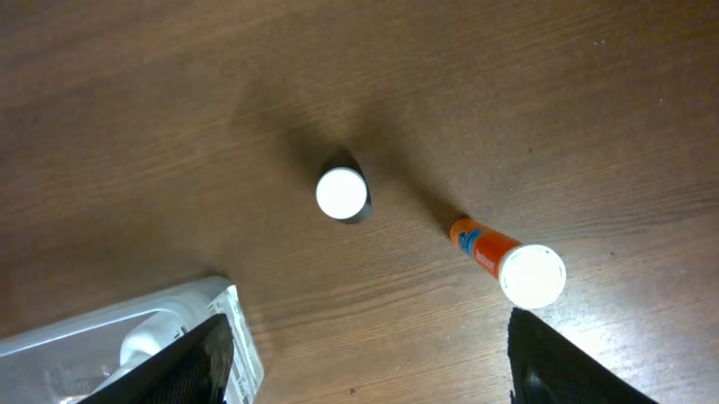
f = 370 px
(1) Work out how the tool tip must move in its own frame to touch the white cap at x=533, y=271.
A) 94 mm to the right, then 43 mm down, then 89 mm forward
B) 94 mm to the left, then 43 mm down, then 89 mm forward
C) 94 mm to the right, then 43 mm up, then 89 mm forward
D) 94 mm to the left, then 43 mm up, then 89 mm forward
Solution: A
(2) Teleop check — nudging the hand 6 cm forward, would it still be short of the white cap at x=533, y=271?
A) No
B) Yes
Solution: B
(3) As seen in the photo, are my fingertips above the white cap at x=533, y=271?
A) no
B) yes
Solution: A
